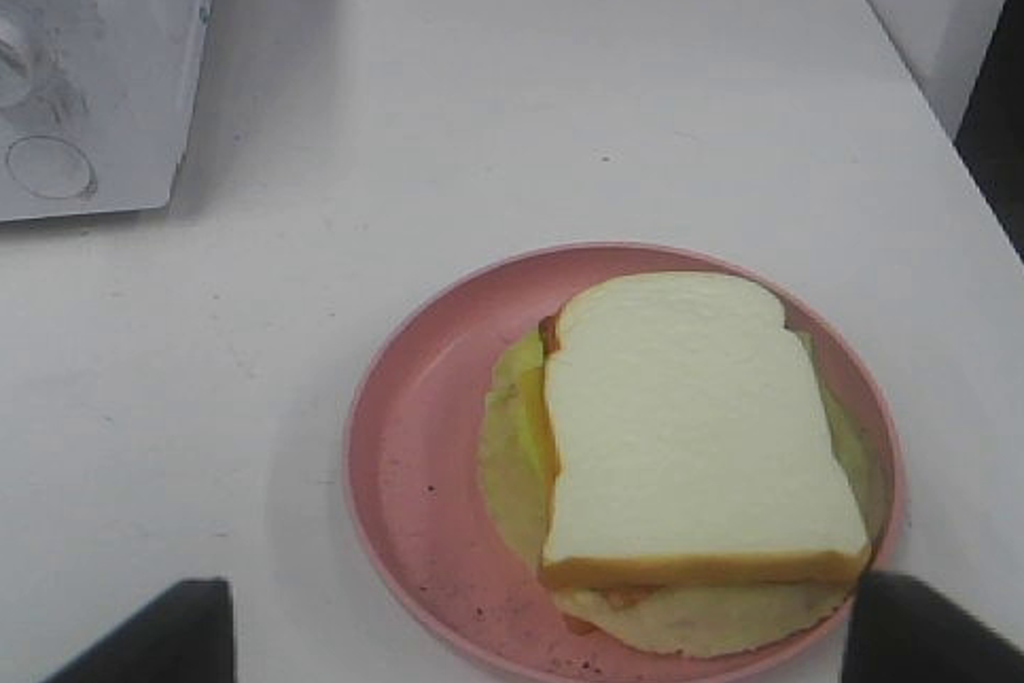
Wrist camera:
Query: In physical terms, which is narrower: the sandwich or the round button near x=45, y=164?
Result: the round button
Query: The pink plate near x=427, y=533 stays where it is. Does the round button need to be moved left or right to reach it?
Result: right
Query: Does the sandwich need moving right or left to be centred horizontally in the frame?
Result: left
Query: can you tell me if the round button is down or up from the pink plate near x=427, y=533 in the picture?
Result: up
